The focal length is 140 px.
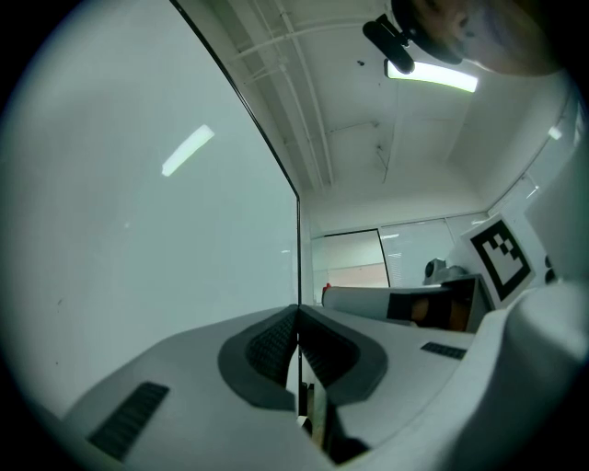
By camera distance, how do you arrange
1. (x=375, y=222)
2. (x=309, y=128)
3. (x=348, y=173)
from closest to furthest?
(x=309, y=128), (x=375, y=222), (x=348, y=173)

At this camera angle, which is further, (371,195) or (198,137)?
(371,195)

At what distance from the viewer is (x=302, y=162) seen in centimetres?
229.9

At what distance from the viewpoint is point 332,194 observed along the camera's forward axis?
2.51 metres

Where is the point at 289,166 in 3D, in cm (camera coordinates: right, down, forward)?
(-8.3, -111.3, 206.1)

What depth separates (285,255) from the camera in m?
0.29

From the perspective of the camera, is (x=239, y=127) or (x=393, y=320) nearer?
(x=393, y=320)

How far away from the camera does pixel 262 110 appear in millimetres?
1277

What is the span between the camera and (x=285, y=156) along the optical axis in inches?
76.35

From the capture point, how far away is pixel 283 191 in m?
0.35

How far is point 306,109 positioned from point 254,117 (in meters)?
1.93

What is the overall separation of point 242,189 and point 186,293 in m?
0.14

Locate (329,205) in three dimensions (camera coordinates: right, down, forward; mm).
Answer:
(625, -556, 2455)

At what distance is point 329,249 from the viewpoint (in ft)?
7.34

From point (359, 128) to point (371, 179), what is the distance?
997 millimetres

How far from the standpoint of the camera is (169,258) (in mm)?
82

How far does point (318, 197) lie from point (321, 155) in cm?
77.5
